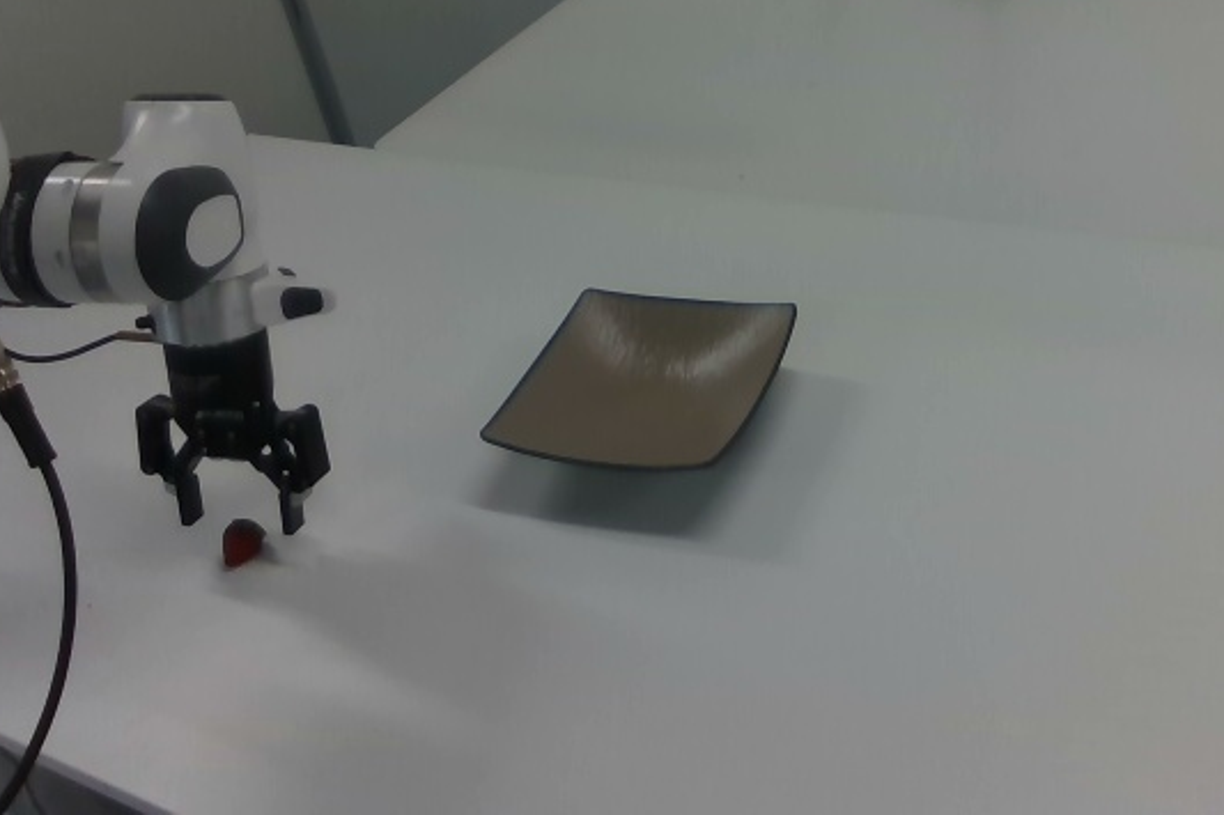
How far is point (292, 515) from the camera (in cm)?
108.9
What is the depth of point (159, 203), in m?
0.906
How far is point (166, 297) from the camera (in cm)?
92.8
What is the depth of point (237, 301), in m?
1.022
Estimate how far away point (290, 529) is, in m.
1.089
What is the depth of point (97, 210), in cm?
89.9
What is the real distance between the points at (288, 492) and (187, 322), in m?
0.159
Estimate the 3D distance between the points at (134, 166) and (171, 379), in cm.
19.6
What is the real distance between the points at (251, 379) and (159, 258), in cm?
17.2
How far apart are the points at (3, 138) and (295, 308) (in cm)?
34.6
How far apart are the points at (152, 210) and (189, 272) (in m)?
0.049
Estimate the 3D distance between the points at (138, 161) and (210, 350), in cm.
17.9
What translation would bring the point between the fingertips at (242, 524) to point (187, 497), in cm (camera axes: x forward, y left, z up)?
-0.3, 4.3, 2.3
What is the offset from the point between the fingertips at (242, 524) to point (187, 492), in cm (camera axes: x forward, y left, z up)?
-0.3, 4.3, 2.6
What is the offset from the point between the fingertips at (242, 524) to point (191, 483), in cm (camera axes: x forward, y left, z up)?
0.2, 4.1, 3.3
